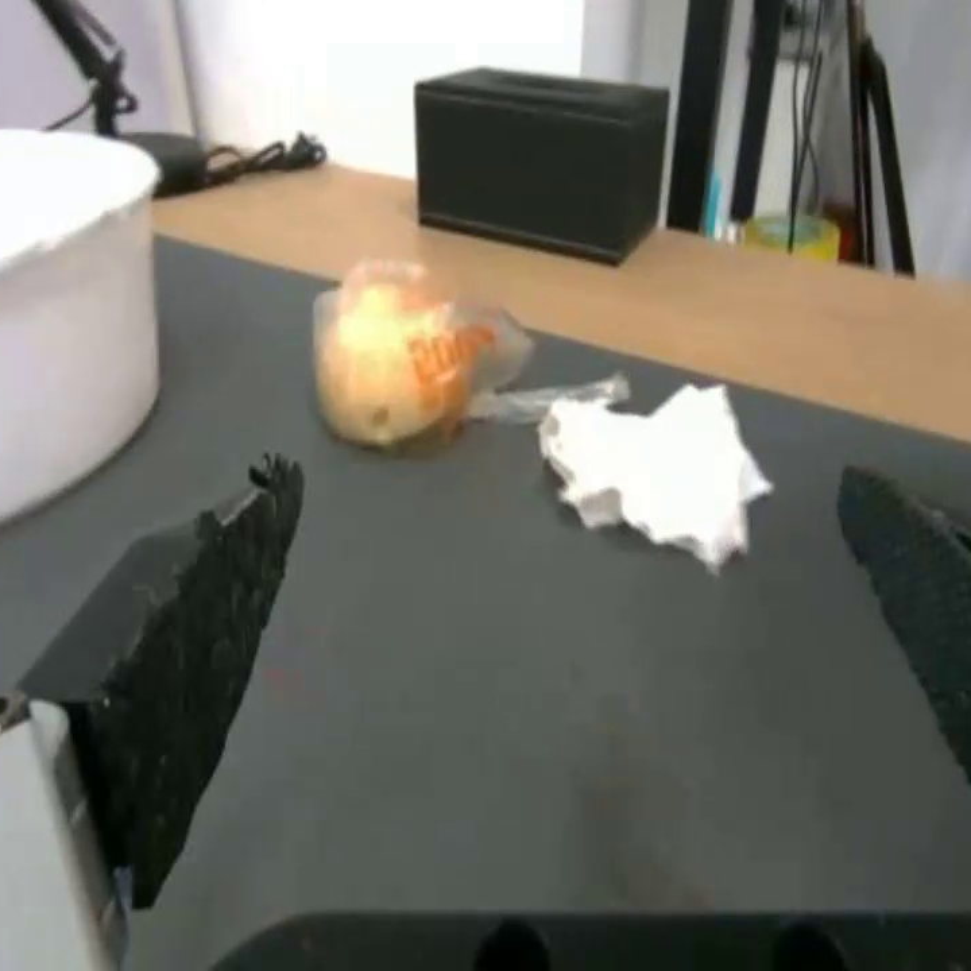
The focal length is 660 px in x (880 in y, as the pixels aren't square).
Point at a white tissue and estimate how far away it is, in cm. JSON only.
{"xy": [676, 474], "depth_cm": 29.8}
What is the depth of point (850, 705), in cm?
23.9
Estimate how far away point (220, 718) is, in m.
0.09
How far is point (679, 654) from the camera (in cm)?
25.0
